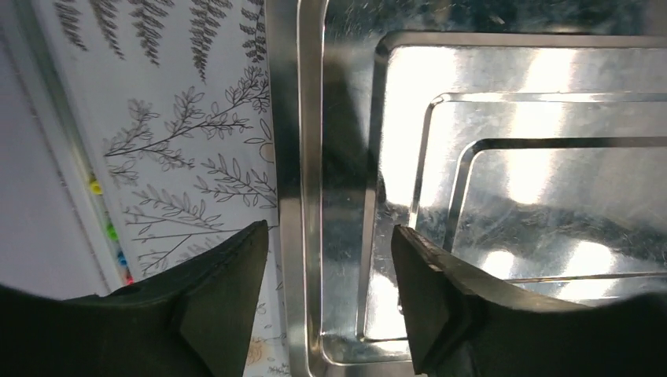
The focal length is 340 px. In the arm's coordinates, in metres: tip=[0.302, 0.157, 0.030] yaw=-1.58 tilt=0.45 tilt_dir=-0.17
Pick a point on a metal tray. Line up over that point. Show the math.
Metal tray: at (510, 153)
Spot straight below the gripper: (327, 214)
Offset right in the image ~ 0.086 m
Offset up in the image ~ 0.030 m
Image right, in the arm's axes = (cos(yaw), sin(yaw)) = (cos(-1.58), sin(-1.58)) = (-0.009, -1.000)
Image up, in the arm's axes = (-sin(yaw), cos(yaw)) = (1.000, -0.009)
Move = offset right * image right + offset up * image up = 0.086 * (-0.009, -1.000) + 0.030 * (1.000, -0.009) = (0.029, -0.086) m
New position = tip + move = (0.302, 0.157) + (0.029, -0.086) = (0.331, 0.071) m
Distance to move = sqrt(0.029**2 + (-0.086)**2) = 0.091 m
Lined up before moving (within 0.02 m)? 0.091 >= 0.02, so no
